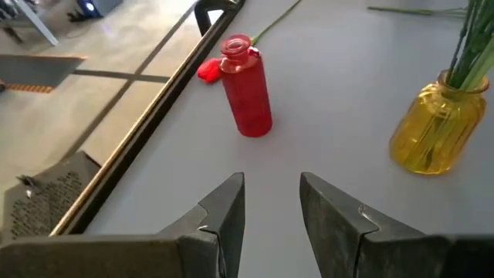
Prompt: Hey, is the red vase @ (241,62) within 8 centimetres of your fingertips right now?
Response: No.

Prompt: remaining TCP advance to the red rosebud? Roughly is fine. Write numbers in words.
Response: Thirty-six centimetres.

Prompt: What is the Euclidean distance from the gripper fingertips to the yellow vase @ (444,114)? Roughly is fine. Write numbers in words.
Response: Twenty-one centimetres.

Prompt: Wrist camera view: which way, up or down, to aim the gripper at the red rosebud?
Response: Up.

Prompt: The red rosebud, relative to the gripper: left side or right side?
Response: Left.

